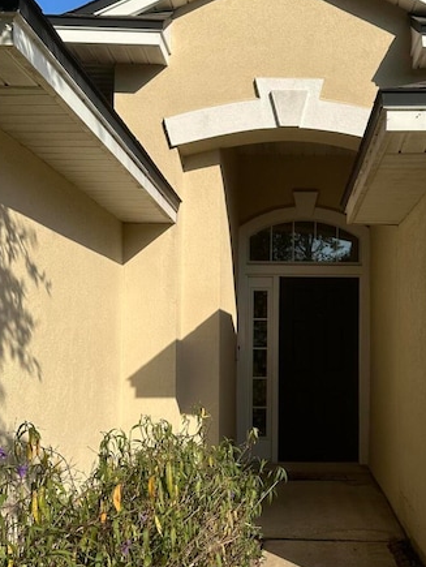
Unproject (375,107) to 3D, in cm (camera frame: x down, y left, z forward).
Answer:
(-104, -97, 417)

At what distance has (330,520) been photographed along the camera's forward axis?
6.89m

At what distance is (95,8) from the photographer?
288 inches

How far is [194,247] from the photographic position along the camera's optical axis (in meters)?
7.42

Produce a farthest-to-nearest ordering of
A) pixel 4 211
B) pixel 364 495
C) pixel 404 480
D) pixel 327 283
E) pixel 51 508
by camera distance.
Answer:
pixel 327 283 > pixel 364 495 > pixel 404 480 > pixel 4 211 > pixel 51 508

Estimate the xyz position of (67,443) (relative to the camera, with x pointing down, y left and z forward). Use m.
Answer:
(1.18, 1.06, 5.30)

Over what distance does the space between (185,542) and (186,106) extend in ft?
16.9

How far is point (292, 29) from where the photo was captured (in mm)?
7233

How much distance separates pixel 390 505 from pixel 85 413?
3.67 metres

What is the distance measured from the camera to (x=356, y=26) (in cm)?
716

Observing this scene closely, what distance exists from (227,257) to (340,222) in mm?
2556

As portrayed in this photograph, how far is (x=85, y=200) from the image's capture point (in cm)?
579

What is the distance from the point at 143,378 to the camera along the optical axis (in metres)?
6.97

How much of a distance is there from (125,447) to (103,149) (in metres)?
1.81

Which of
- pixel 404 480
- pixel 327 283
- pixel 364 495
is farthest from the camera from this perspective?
pixel 327 283

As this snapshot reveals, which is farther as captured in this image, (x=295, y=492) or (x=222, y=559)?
(x=295, y=492)

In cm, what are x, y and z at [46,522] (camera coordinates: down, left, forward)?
(84, 58, 252)

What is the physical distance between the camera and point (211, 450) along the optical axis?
4.75m

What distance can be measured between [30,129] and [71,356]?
190 cm

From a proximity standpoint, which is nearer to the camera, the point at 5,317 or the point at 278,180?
the point at 5,317

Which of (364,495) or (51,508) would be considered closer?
(51,508)

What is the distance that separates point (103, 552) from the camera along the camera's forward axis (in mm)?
2502

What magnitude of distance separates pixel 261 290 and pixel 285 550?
4.77m
